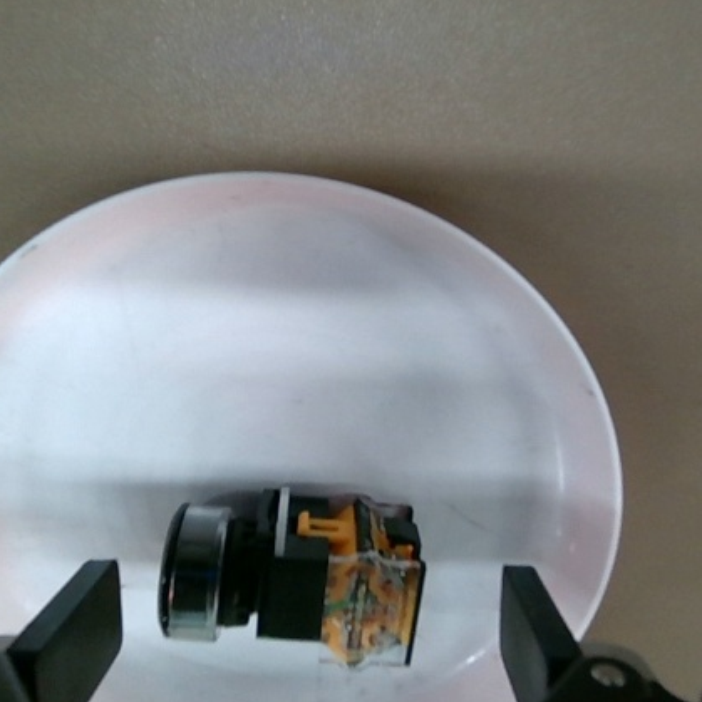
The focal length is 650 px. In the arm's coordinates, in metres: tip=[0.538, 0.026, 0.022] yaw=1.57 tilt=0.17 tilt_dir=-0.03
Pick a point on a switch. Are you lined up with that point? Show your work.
Switch: pixel (297, 585)
Going straight down, the gripper lands at: (317, 580)
Offset right in the image ≈ -0.005 m
Offset up in the image ≈ -0.001 m
Image right, in the arm's axes = (cos(yaw), sin(yaw)) = (cos(1.57), sin(1.57)) = (0.001, 1.000)
Image up, in the arm's axes = (-sin(yaw), cos(yaw)) = (-1.000, 0.001)
Move = offset right · image right + offset up · image up = -0.005 · (0.001, 1.000) + (-0.001) · (-1.000, 0.001) = (0.001, -0.005) m
New position = tip + move = (0.538, 0.026) + (0.001, -0.005) = (0.539, 0.021) m
Distance to move = √(0.001² + (-0.005)²) = 0.005 m
Lined up (within 0.02 m)? 0.005 < 0.02, so yes
